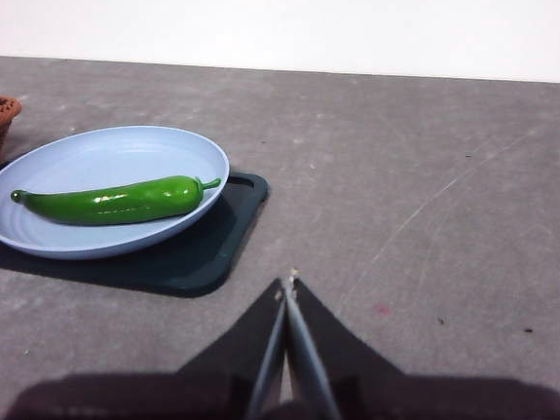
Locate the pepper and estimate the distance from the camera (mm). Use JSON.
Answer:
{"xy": [114, 200], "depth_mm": 348}

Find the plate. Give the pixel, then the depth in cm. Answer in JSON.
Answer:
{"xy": [114, 148], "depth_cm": 45.3}

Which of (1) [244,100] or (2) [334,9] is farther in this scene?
(2) [334,9]

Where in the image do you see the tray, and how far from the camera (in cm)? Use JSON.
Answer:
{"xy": [211, 255], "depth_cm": 33.1}

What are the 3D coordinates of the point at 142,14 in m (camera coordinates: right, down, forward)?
(-0.225, -0.321, 0.723)

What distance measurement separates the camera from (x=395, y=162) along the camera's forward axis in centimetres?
45.9

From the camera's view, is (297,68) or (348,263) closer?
(348,263)

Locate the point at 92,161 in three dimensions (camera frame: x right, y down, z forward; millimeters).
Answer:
(-187, -49, 442)

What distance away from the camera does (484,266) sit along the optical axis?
0.323 meters

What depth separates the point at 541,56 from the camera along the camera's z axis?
656 mm

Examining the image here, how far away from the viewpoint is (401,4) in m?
0.650

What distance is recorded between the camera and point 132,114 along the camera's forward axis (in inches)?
22.73

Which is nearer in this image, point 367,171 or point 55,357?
point 55,357

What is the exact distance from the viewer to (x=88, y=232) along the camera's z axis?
1.162 feet

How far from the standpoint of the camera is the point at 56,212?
0.350 meters

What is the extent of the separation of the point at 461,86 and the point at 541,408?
0.688 m

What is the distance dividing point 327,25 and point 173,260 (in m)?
0.506

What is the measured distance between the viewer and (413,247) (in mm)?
344

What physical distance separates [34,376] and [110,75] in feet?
1.893

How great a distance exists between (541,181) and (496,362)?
9.44 inches
